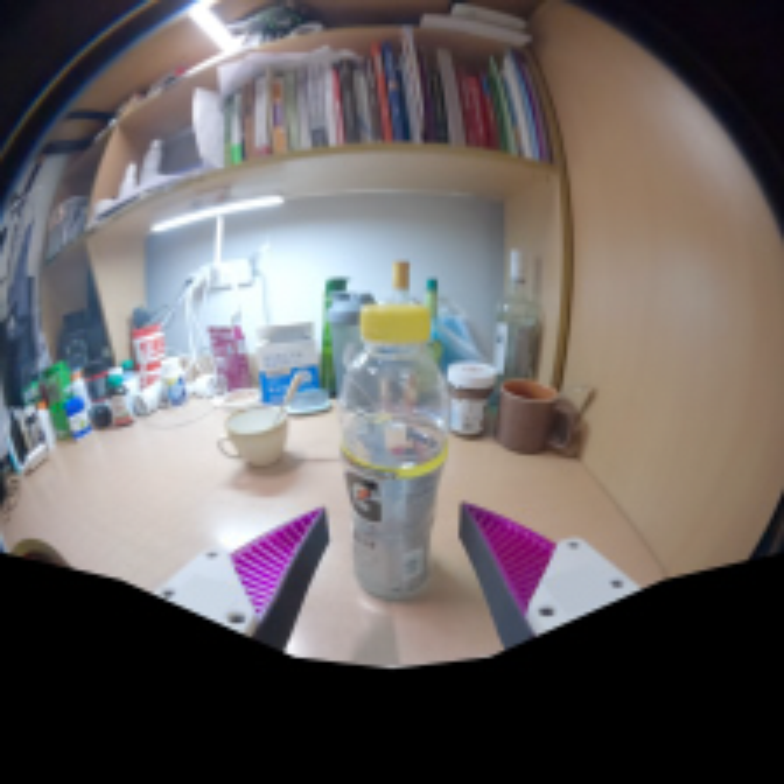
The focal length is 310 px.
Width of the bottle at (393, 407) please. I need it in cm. 6 centimetres.
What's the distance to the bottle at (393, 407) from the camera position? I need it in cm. 16 centimetres.
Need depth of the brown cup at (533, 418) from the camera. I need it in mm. 431 millimetres.
